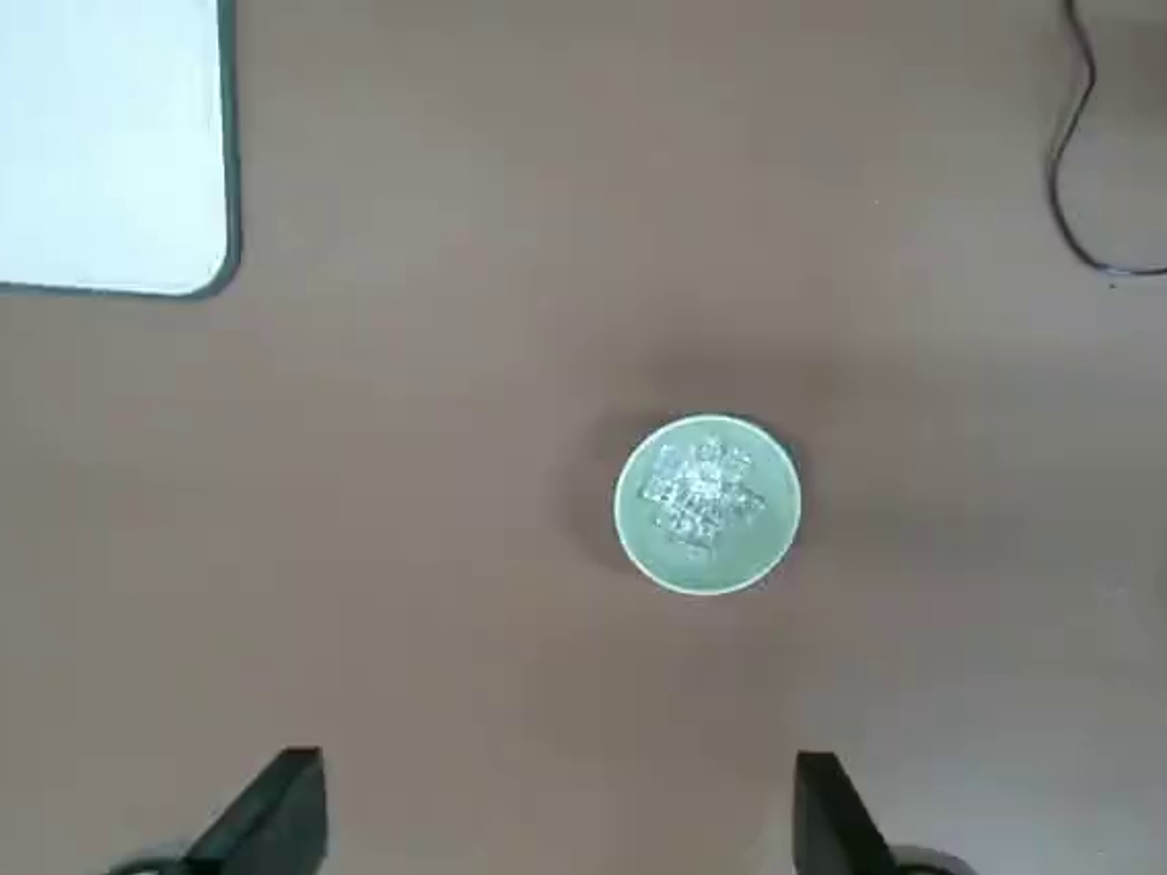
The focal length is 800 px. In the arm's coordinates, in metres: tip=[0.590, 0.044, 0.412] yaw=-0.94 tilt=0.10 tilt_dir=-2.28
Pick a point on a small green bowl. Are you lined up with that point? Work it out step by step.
Small green bowl: at (752, 550)
Spot straight below the gripper: (591, 445)
Error right in the image ≈ 0.107 m
Error up in the image ≈ -0.065 m
Image right, in the arm's axes = (cos(yaw), sin(yaw)) = (cos(-0.94), sin(-0.94)) = (0.590, -0.808)
Image up, in the arm's axes = (-sin(yaw), cos(yaw)) = (0.808, 0.590)
Move = error right × image right + error up × image up = 0.107 × (0.590, -0.808) + (-0.065) × (0.808, 0.590) = (0.011, -0.125) m
Goal = tip + move = (0.590, 0.044) + (0.011, -0.125) = (0.601, -0.081) m
Distance to move = √(0.011² + (-0.125)²) = 0.125 m
Lined up (within 0.02 m)? 0.125 ≥ 0.02, so no
